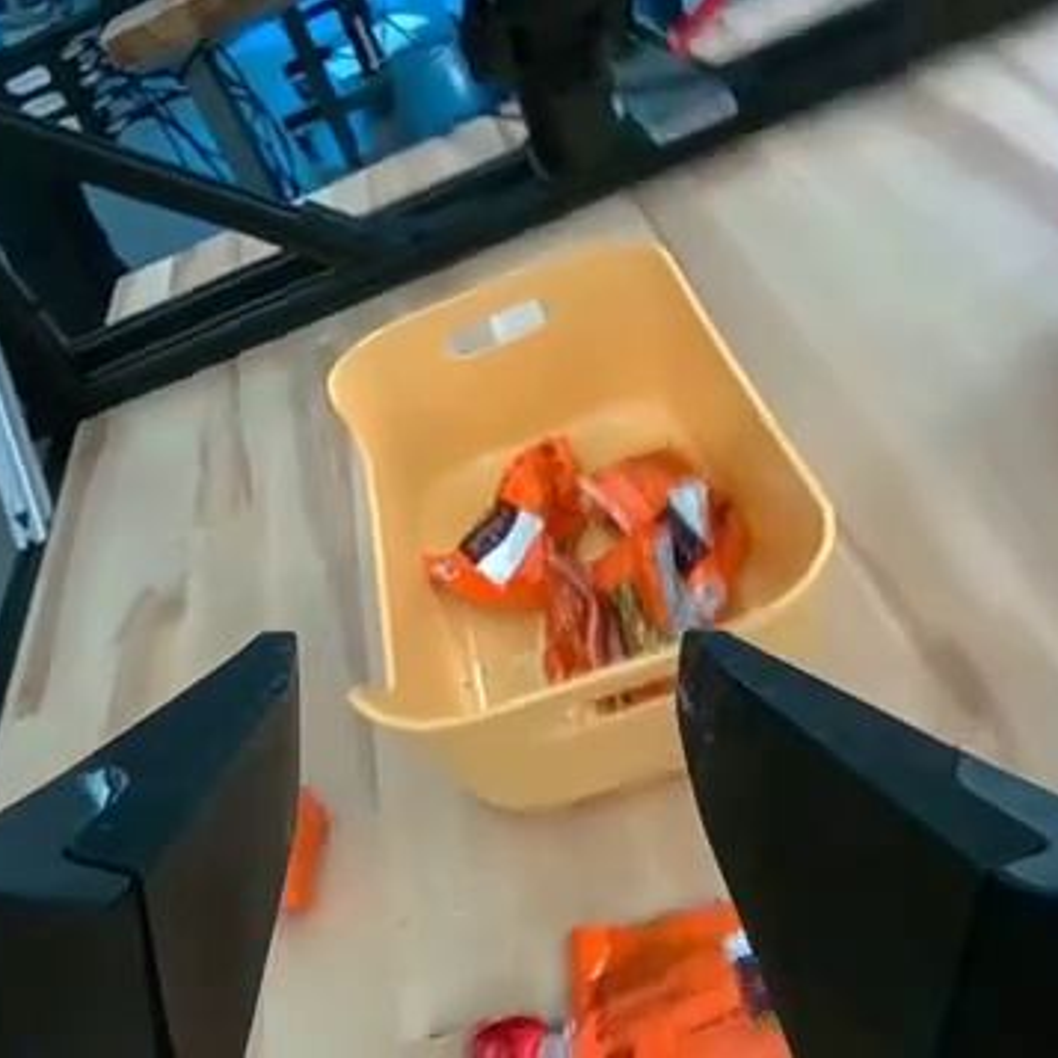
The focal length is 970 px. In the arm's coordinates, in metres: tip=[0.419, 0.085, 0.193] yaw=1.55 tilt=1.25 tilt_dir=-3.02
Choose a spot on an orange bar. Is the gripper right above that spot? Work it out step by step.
Orange bar: pixel (671, 985)
Going straight down, the gripper lands: below the picture
Offset right in the picture ≈ -0.019 m
Offset up in the picture ≈ 0.039 m
Picture right, in the arm's axes = (cos(yaw), sin(yaw)) = (cos(1.55), sin(1.55)) = (0.021, 1.000)
Picture up, in the arm's axes = (-sin(yaw), cos(yaw)) = (-1.000, 0.021)
Move = offset right × picture right + offset up × picture up = -0.019 × (0.021, 1.000) + 0.039 × (-1.000, 0.021) = (-0.039, -0.018) m
New position = tip + move = (0.419, 0.085) + (-0.039, -0.018) = (0.380, 0.067) m
Length of the move = √((-0.039)² + (-0.018)²) = 0.043 m
Lined up (within 0.02 m)? 0.043 ≥ 0.02, so no
